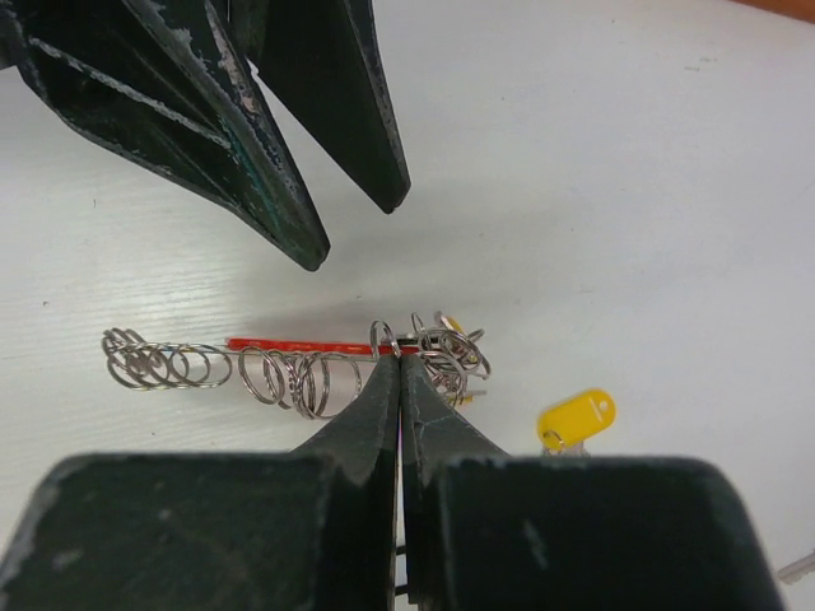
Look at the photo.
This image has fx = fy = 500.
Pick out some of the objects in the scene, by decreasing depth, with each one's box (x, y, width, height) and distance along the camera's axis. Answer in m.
yellow plastic object: [537, 390, 79, 61], 0.273 m
orange object: [227, 337, 192, 19], 0.257 m

